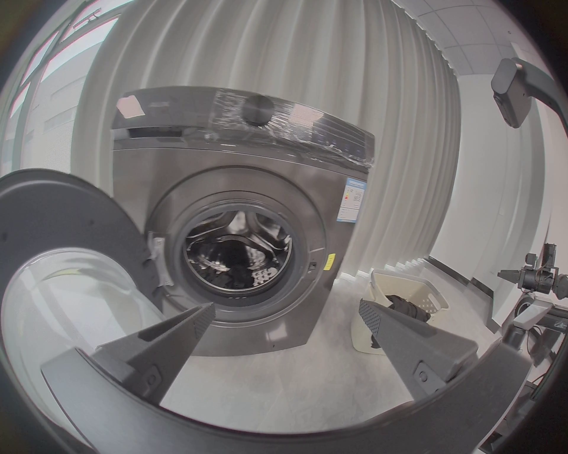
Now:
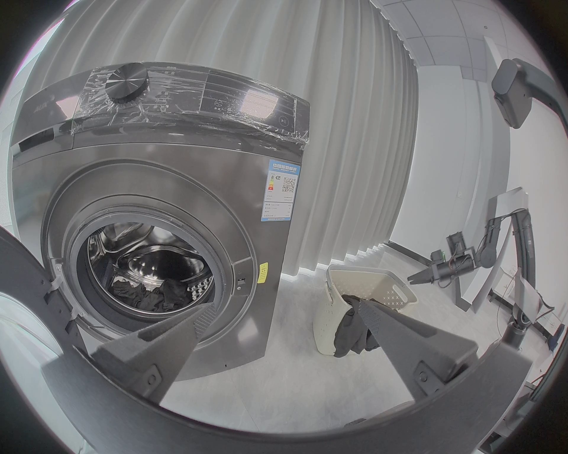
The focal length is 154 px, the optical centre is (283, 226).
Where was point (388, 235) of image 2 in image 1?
[429, 250]
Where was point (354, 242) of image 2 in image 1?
[395, 254]
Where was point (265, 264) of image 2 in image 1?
[333, 255]
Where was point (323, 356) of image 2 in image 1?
[357, 352]
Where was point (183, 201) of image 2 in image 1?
[288, 201]
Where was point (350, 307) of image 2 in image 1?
[391, 303]
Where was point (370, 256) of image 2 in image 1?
[408, 269]
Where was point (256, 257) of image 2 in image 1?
[327, 248]
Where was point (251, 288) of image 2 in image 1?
[317, 274]
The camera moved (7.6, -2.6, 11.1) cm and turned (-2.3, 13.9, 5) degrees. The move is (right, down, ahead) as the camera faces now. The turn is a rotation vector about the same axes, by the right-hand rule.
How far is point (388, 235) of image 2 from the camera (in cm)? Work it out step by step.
In image 1: (429, 250)
Lens distortion: too large to triangulate
Depth by eye ≈ 200.0 cm
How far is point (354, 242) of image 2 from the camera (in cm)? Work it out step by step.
In image 1: (395, 254)
Lens distortion: too large to triangulate
Depth by eye ≈ 144.9 cm
